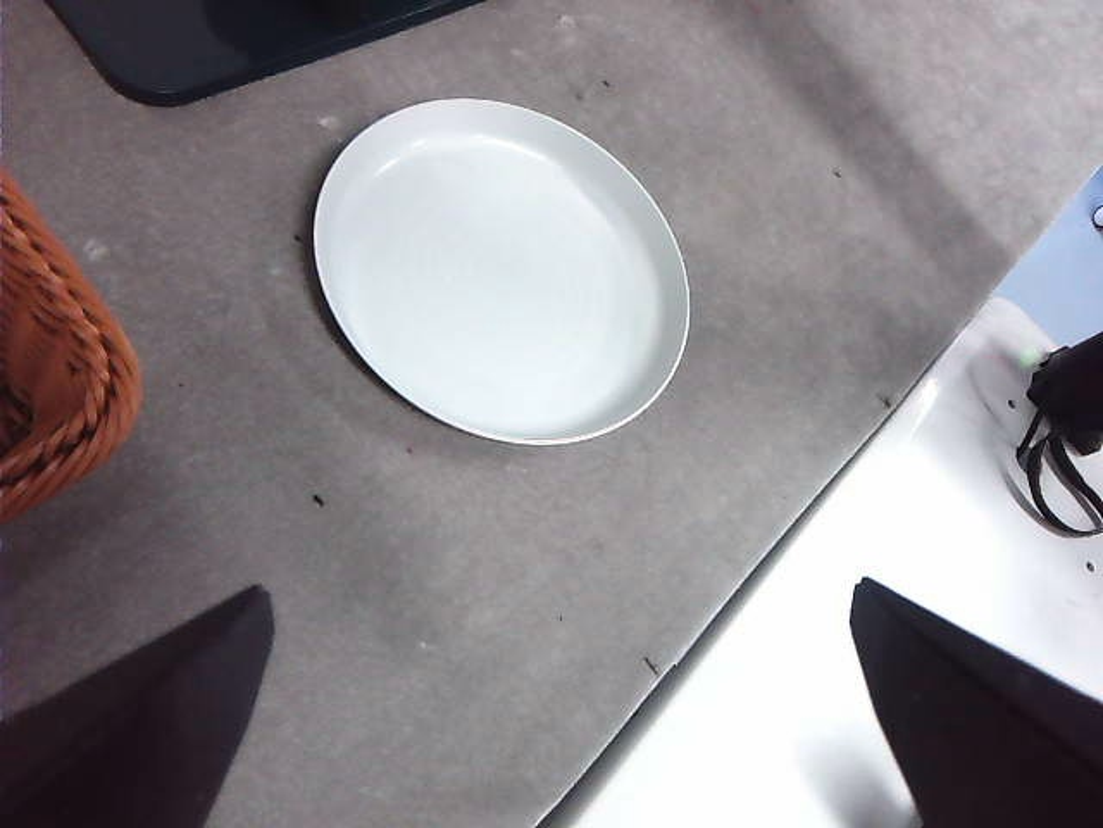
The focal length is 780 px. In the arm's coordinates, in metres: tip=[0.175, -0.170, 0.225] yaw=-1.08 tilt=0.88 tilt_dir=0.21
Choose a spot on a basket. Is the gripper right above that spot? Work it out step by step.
Basket: at (61, 371)
Going straight down, the gripper lands at: (396, 734)
Offset right in the picture ≈ -0.124 m
Offset up in the picture ≈ 0.100 m
Picture right, in the arm's axes = (cos(yaw), sin(yaw)) = (cos(-1.08), sin(-1.08)) = (0.471, -0.882)
Picture up, in the arm's axes = (-sin(yaw), cos(yaw)) = (0.882, 0.471)
Move = offset right * picture right + offset up * picture up = -0.124 * (0.471, -0.882) + 0.100 * (0.882, 0.471) = (0.030, 0.156) m
Goal = tip + move = (0.175, -0.170) + (0.030, 0.156) = (0.205, -0.014) m
Distance to move = sqrt(0.030^2 + 0.156^2) = 0.159 m
Lined up (within 0.02 m)? 0.159 >= 0.02, so no
